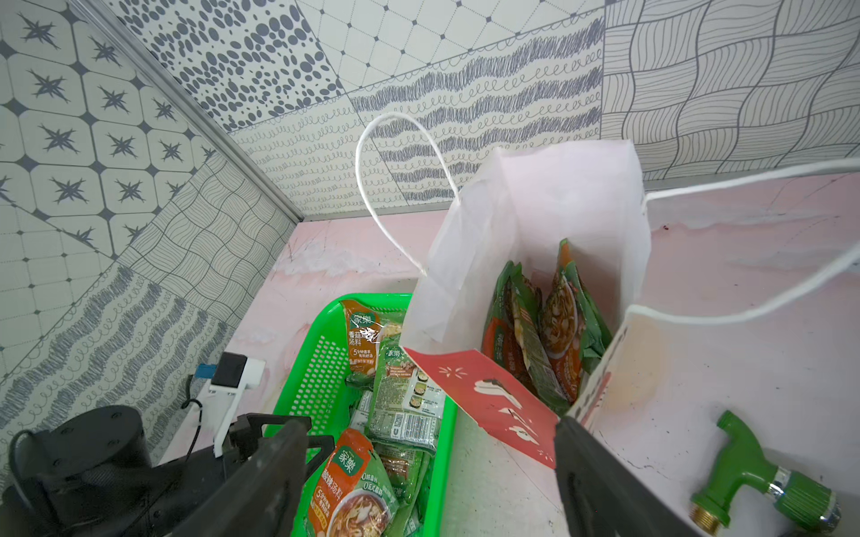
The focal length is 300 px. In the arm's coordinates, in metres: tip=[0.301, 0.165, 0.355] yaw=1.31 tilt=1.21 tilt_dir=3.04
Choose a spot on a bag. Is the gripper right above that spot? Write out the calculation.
Bag: at (535, 209)
Where the gripper would land: (539, 513)
Offset right in the image ≈ 0.068 m
Offset up in the image ≈ 0.234 m
Image right, in the arm's axes = (cos(yaw), sin(yaw)) = (cos(1.31), sin(1.31)) = (0.258, 0.966)
Image up, in the arm's axes = (-sin(yaw), cos(yaw)) = (-0.966, 0.258)
Move = offset right × image right + offset up × image up = 0.068 × (0.258, 0.966) + 0.234 × (-0.966, 0.258) = (-0.208, 0.126) m
Target = tip + move = (0.301, 0.165) + (-0.208, 0.126) = (0.093, 0.291) m
Distance to move = √((-0.208)² + 0.126²) = 0.243 m
Lined up (within 0.02 m)? 0.243 ≥ 0.02, so no
